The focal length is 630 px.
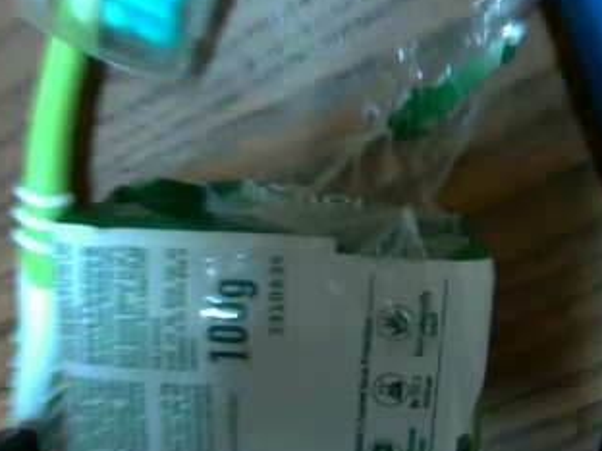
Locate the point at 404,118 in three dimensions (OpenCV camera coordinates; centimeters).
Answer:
(1.6, -1.7, 9.9)

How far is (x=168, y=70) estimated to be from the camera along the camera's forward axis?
93mm

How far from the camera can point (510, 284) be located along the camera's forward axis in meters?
0.102

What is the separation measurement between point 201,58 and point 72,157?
0.088 ft

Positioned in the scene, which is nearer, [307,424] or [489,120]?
[307,424]

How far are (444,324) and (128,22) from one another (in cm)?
5.8

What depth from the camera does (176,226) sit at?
0.259ft

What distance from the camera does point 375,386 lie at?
0.250 ft

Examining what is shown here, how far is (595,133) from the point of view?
98mm

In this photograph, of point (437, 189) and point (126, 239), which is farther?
point (437, 189)

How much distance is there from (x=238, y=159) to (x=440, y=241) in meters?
0.037

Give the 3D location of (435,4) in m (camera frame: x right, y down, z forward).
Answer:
(0.021, -0.034, 0.096)

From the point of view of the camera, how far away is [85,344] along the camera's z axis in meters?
0.079

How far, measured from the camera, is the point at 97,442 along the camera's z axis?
80mm

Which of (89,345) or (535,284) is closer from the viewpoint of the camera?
(89,345)

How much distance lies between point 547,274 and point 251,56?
0.059m

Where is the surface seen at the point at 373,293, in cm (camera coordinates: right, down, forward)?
(0.9, 0.8, 7.5)

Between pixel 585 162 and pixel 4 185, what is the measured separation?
0.095 m

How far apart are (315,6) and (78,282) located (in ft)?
0.179

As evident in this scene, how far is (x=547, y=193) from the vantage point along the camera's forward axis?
0.327 feet

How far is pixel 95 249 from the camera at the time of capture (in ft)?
0.256
